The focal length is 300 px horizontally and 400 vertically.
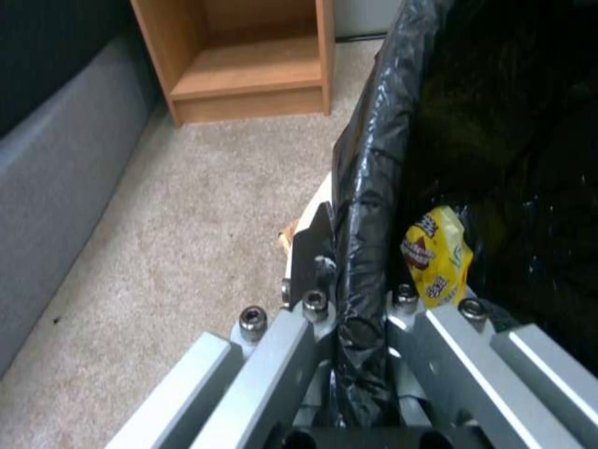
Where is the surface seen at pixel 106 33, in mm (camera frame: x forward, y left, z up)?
(610, 386, 295)

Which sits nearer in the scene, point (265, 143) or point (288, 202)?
point (288, 202)

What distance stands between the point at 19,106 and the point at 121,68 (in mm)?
246

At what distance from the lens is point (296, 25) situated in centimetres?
85.3

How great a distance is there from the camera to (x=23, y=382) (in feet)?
1.413

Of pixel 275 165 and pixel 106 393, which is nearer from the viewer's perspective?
pixel 106 393

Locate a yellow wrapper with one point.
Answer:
(438,255)

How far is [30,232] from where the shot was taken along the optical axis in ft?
1.513

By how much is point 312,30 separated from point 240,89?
26.2 centimetres

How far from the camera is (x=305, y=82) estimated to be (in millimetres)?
670

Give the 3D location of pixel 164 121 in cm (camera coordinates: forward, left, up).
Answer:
(79.1, 34.6, 20.7)

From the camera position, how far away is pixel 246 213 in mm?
558

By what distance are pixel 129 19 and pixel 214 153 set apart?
0.299m

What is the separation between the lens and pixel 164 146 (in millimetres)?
728

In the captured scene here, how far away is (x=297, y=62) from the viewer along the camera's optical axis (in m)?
0.723

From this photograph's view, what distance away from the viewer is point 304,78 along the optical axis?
67.5 centimetres

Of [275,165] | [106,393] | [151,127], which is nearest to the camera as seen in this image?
[106,393]

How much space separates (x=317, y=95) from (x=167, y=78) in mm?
353
